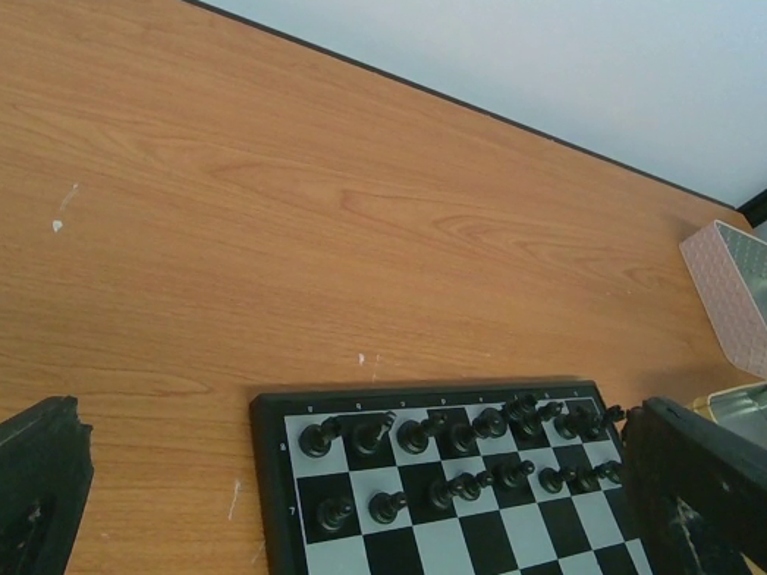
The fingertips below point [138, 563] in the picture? No.
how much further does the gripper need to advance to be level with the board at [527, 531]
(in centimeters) It's 16.0 centimeters.
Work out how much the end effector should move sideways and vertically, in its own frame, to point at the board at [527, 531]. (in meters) Move 0.103 meters right and 0.235 meters down.
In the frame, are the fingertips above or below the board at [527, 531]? The fingertips appear above the board at [527, 531] in the frame.
